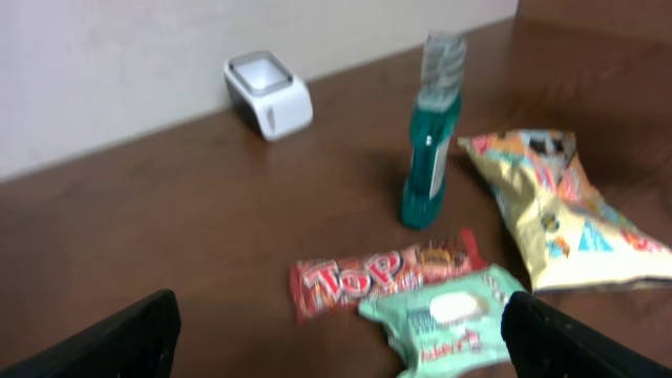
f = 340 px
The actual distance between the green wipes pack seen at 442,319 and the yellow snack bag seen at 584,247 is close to 13.0 cm.
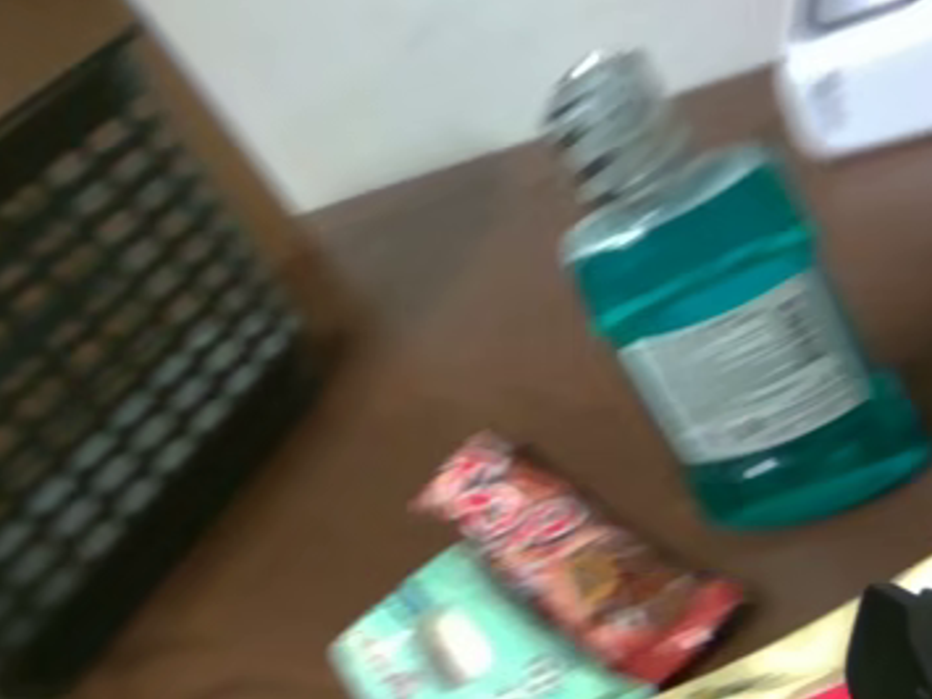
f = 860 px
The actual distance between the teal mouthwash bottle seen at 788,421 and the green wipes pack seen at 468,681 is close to 13.6 cm.
